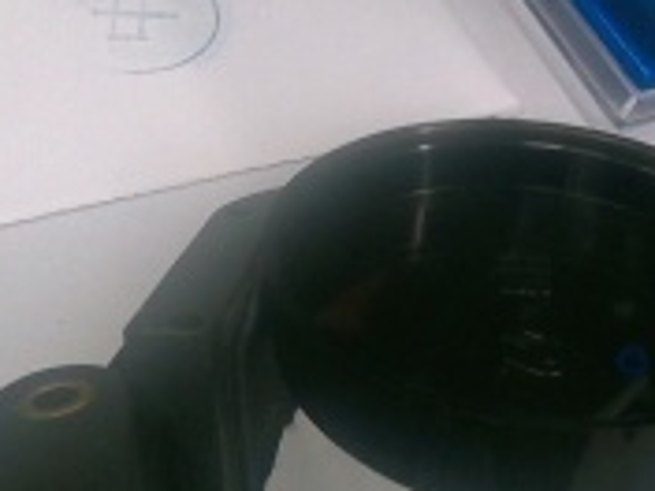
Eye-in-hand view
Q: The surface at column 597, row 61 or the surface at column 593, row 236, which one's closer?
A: the surface at column 593, row 236
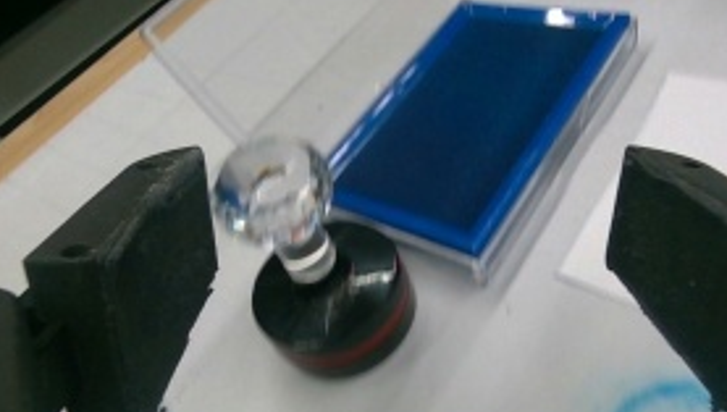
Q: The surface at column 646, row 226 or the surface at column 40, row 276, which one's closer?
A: the surface at column 40, row 276
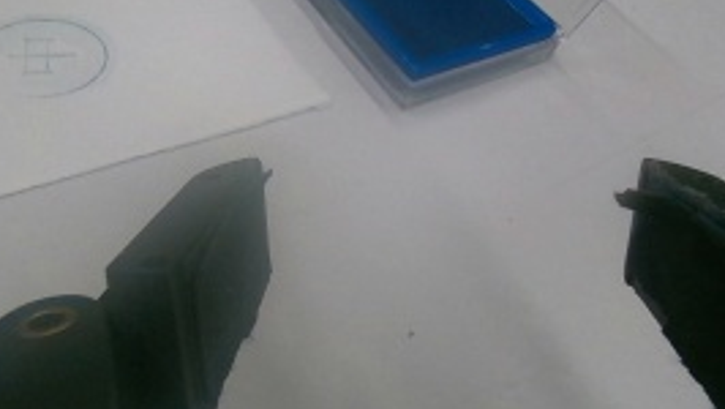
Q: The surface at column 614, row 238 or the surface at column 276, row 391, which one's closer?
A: the surface at column 276, row 391
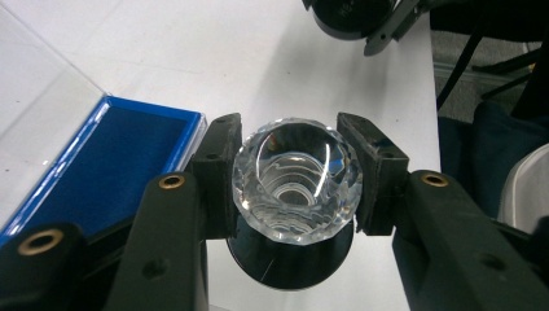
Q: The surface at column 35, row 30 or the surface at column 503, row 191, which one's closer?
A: the surface at column 503, row 191
